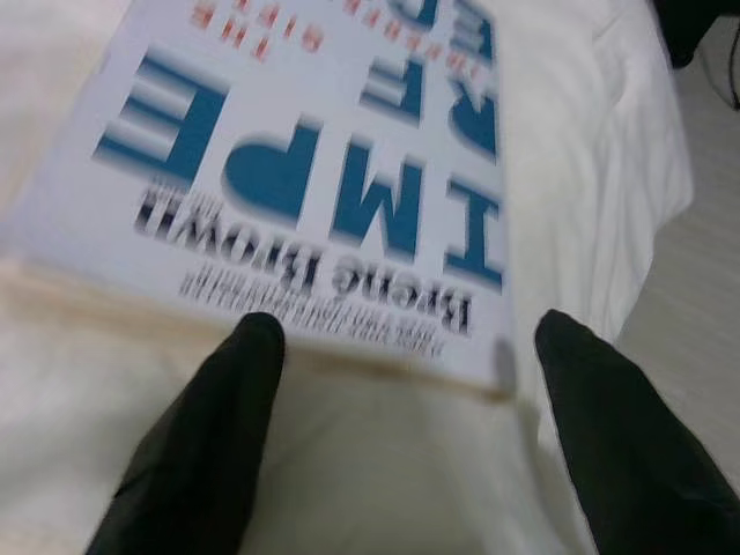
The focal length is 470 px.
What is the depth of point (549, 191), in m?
0.192
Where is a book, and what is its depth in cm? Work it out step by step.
Position in the image: (286, 158)
Endpoints: (80, 94), (504, 201)
Size in the image = sqrt((504 - 80)^2 + (201 - 94)^2) = 437 px
Physical size ≈ 13.2 cm
Depth = focal length * physical size / size in the image = 470 * 13.2 / 437 = 14.2 cm
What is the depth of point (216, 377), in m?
0.077
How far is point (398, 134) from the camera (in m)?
0.153
